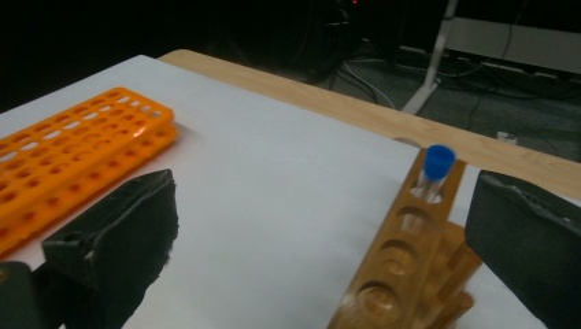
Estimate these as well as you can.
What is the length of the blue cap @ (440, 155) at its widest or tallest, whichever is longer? roughly 2.1 cm
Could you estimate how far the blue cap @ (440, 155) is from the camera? roughly 17.4 cm
